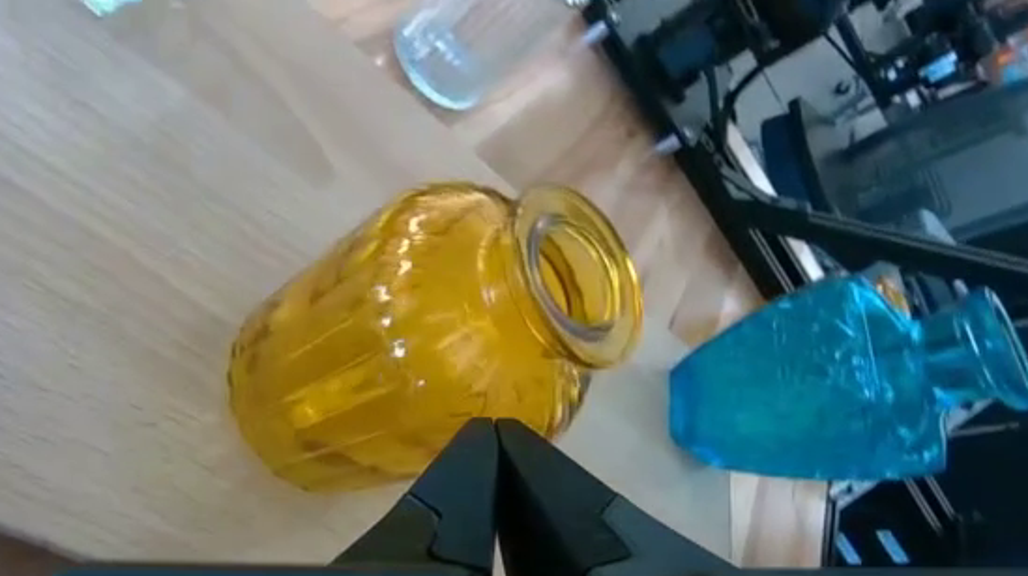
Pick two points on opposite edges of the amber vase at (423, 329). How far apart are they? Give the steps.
Real size ≈ 10.5 cm
Opposite edges: (229, 386), (634, 269)
Size in pixels = √((634 - 229)² + (386 - 269)²) = 422 px
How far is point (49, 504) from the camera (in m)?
0.130
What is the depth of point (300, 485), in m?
0.163
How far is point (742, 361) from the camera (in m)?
0.273
